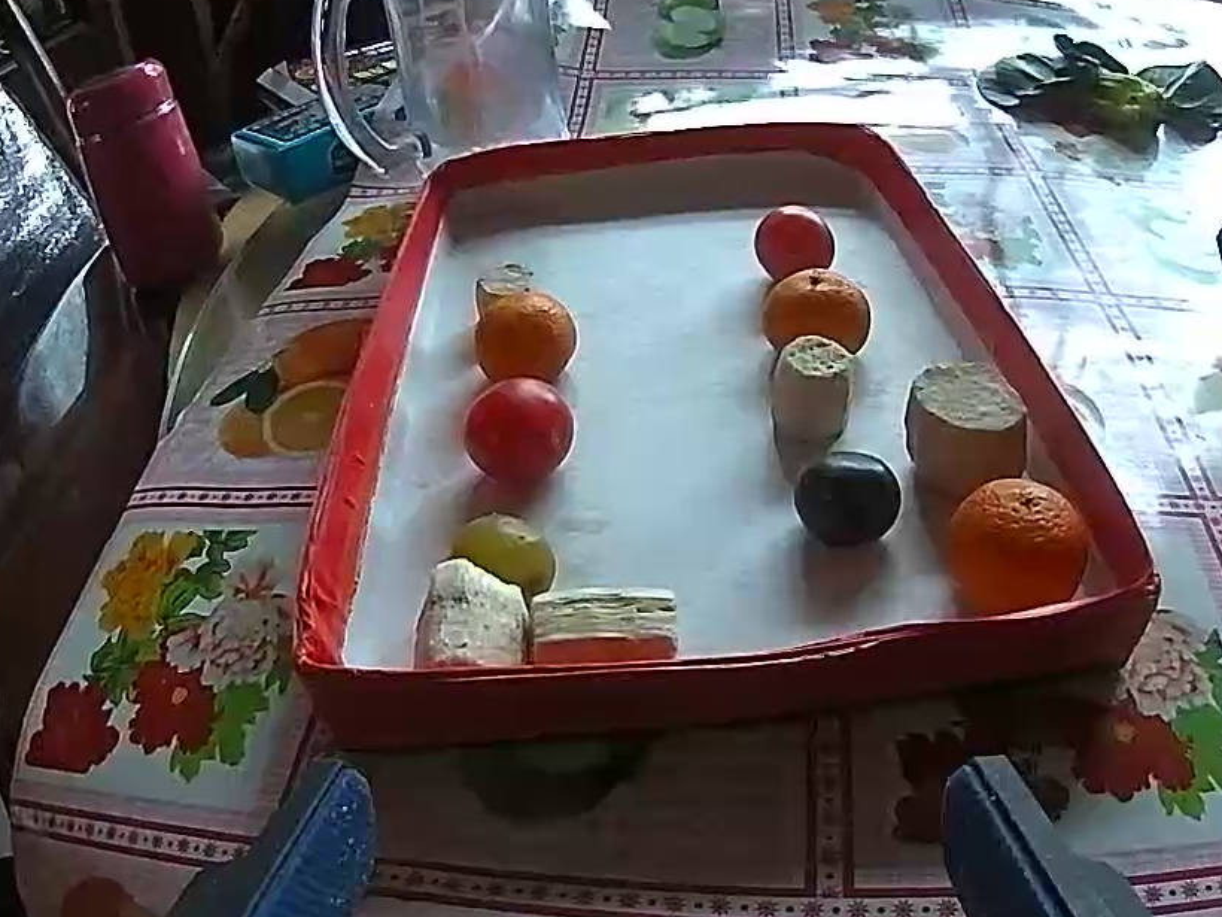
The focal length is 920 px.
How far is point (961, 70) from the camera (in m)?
0.506
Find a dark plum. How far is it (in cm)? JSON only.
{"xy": [845, 498], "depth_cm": 23.1}
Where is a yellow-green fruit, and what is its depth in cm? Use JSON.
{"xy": [507, 552], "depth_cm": 22.5}
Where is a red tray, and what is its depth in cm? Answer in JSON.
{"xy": [1058, 430], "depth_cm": 24.2}
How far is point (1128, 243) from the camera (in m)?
0.365
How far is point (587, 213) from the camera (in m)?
0.402
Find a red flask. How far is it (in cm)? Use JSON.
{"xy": [143, 176], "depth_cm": 44.3}
